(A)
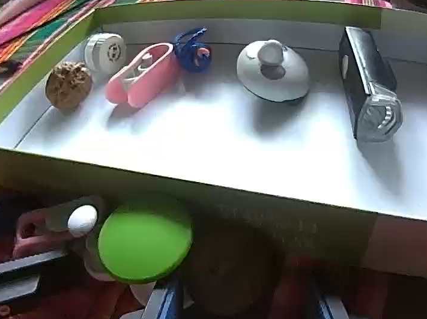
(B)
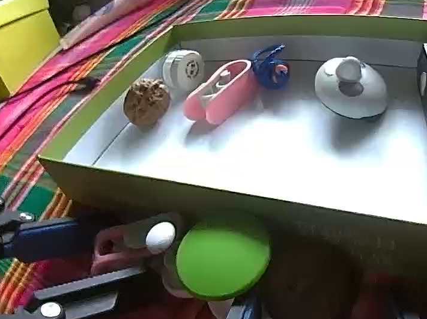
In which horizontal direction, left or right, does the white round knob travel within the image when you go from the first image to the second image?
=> right
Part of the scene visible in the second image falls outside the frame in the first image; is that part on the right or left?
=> left
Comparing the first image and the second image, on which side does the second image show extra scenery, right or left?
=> left
